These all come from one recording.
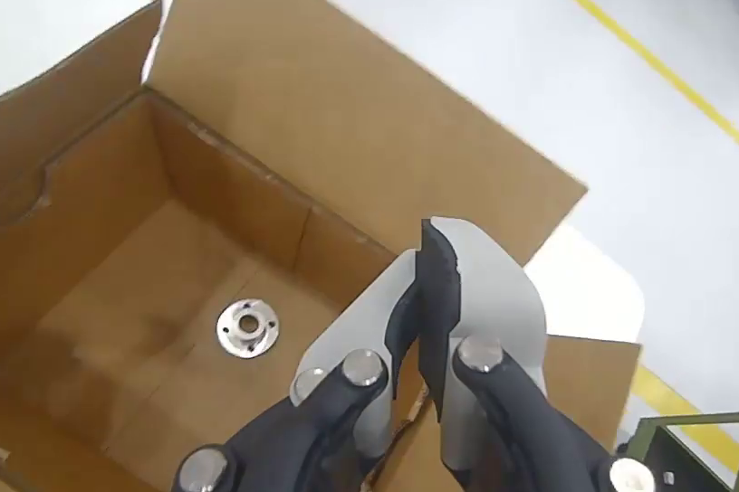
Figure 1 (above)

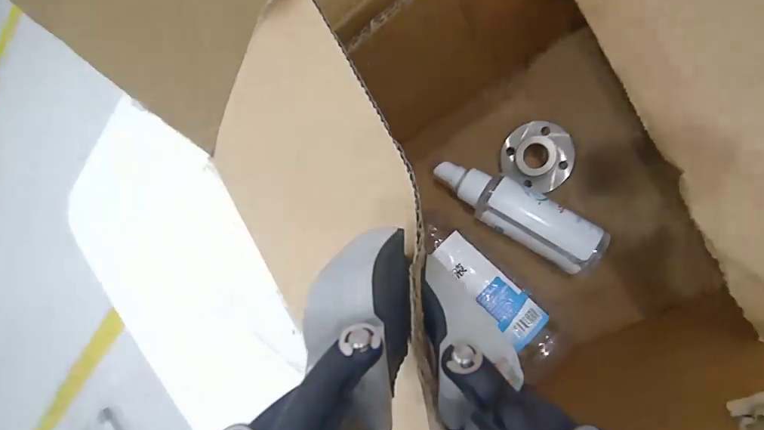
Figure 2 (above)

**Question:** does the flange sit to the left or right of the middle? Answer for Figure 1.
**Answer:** left

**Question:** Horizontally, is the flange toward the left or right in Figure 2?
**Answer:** right

